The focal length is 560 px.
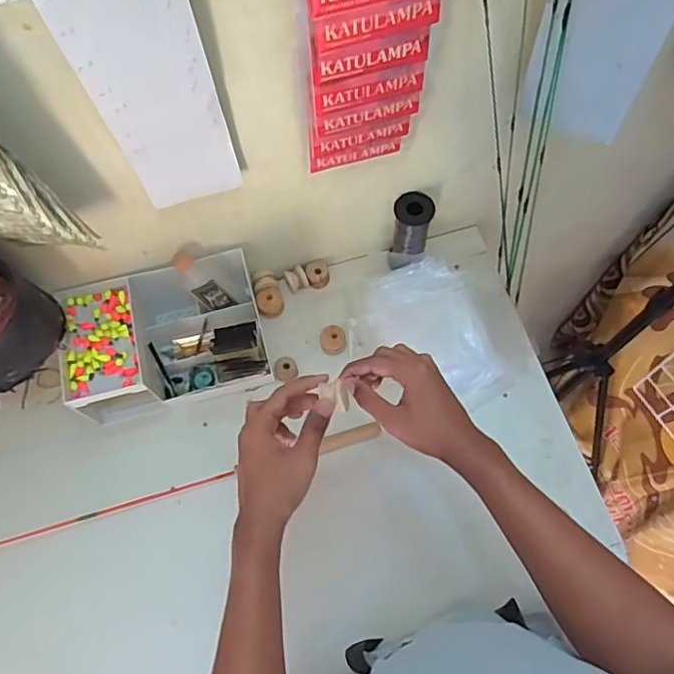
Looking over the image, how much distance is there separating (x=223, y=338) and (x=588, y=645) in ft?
1.514

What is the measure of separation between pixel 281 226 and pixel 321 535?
1.169 feet

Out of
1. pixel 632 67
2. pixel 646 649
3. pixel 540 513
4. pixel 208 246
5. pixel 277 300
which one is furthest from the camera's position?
pixel 277 300

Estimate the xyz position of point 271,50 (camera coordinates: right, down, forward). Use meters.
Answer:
(-0.055, -0.240, 0.482)

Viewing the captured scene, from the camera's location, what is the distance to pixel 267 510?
0.444 meters

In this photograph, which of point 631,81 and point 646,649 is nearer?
point 646,649

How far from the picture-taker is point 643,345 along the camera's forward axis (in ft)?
3.357

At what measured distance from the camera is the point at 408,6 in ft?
1.409

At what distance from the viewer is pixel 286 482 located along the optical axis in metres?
0.456

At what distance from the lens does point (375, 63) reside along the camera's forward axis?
470 mm

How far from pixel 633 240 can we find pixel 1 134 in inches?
38.29

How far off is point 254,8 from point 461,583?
1.909 feet

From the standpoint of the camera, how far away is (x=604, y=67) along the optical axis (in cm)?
49.8

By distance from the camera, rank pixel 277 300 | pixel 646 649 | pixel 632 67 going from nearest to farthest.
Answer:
pixel 646 649 < pixel 632 67 < pixel 277 300

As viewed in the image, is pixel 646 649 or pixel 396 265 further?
pixel 396 265

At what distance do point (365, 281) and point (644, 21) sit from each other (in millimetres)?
403

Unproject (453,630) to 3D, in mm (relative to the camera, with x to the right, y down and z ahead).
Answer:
(90, 228, 421)

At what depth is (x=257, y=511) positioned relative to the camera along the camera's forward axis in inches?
17.44

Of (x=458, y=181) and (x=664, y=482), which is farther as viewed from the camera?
(x=664, y=482)

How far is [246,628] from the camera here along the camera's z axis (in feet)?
1.295

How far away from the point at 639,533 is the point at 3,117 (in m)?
1.211

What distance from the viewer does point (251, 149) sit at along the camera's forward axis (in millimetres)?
562

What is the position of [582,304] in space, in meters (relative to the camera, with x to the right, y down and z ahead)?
(0.515, -0.066, 1.180)
